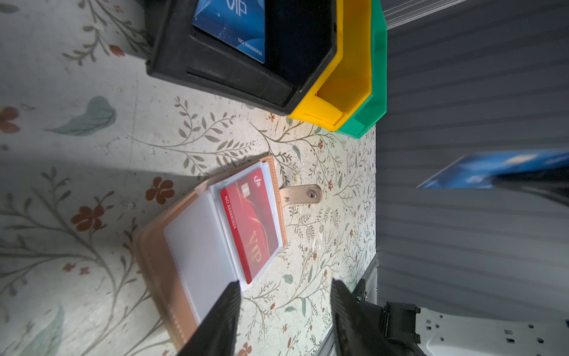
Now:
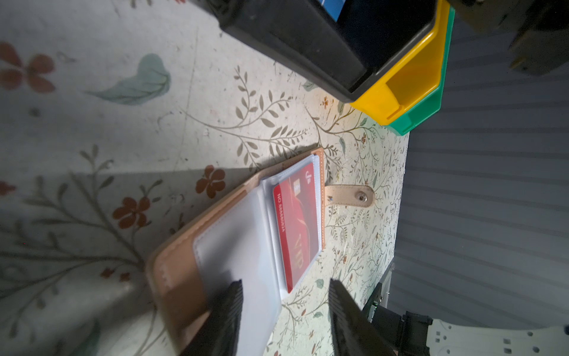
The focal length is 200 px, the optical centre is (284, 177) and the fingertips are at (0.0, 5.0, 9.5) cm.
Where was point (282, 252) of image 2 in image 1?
[236, 248]
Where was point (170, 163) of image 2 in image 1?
[120, 177]
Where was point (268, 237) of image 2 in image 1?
[222, 234]
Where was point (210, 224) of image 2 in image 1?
[166, 225]
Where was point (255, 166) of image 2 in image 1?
[203, 175]
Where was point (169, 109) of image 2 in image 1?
[117, 136]
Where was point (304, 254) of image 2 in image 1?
[262, 250]
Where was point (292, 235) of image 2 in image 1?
[246, 232]
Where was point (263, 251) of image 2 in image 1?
[218, 247]
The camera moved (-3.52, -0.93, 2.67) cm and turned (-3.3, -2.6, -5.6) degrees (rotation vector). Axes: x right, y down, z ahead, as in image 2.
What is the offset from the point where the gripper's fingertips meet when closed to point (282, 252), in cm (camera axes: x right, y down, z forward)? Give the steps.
Match in image 1: (236, 248)
Lens distortion: small
Corrected for the turn = (236, 248) rotated by (3.3, 2.6, 5.6) degrees = (240, 230)
Shift in x = 240 - 282 = -42 px
Pixels from centre = 240 - 284 = -44 px
Depth = (focal length * move right - pixels from centre * move ahead) / shift = (200 * (-3.52) - (-44) * 2.67) / (-42) = (-704 - (-117.48)) / (-42) = -586.52 / (-42) = 14.0 cm
Right of the camera ≈ -0.1 cm
Down from the camera ≈ 4.9 cm
Offset = (right, down, depth) - fingertips = (-0.1, 4.9, 14.0) - (0.0, 5.0, 9.5) = (-0.1, -0.1, 4.5) cm
Is that point where the fingertips would close? no
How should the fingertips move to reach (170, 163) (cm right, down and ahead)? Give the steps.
Match in image 1: (120, 177)
Lens distortion: small
Corrected for the turn = (120, 177) rotated by (3.3, 2.6, 5.6) degrees = (135, 151)
Shift in x = 135 - 170 = -35 px
Pixels from centre = 135 - 284 = -149 px
Depth = (focal length * move right - pixels from centre * move ahead) / shift = (200 * (-3.52) - (-149) * 2.67) / (-35) = (-704 - (-397.83)) / (-35) = -306.17 / (-35) = 8.7 cm
Right of the camera = (x - centre x) * depth / focal length = (170 - 284) * 8.7 / 200 = -5.0 cm
Down from the camera = (y - centre y) * depth / focal length = (163 - 177) * 8.7 / 200 = -0.6 cm
Offset = (right, down, depth) - fingertips = (-5.0, -0.6, 8.7) - (0.0, 5.0, 9.5) = (-5.0, -5.6, -0.8) cm
Is that point where the fingertips would close? no
